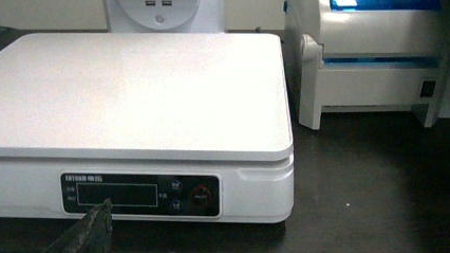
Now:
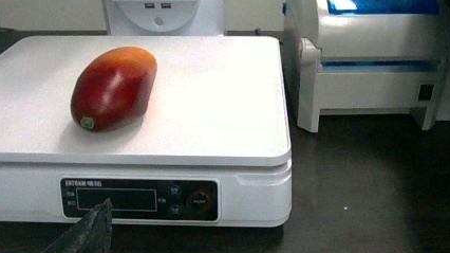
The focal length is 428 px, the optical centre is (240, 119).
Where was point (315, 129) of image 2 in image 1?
[316, 126]
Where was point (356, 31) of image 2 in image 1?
[358, 27]
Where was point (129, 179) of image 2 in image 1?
[130, 174]
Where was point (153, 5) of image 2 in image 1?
[154, 3]
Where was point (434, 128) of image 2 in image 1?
[436, 125]
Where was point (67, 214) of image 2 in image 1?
[67, 209]
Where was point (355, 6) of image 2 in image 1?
[356, 3]
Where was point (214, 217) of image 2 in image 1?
[216, 213]
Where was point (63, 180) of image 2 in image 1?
[64, 175]
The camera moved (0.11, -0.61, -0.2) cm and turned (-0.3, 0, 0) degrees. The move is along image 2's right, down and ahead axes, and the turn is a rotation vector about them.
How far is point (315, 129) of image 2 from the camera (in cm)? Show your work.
Same point in image 1: (316, 126)
Lens distortion: small
Without the rotation = (316, 126) rotated by (0.3, 0, 0) degrees = (316, 124)
Parallax in y = 124 - 129 = -5 px, too small to triangulate
Depth by eye: about 53.8 cm
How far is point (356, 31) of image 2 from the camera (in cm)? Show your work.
Same point in image 1: (358, 27)
Lens distortion: small
Without the rotation = (358, 27) rotated by (0.3, 0, 0) degrees = (358, 25)
Parallax in y = 25 - 31 = -6 px, too small to triangulate
Depth by eye: about 46.3 cm
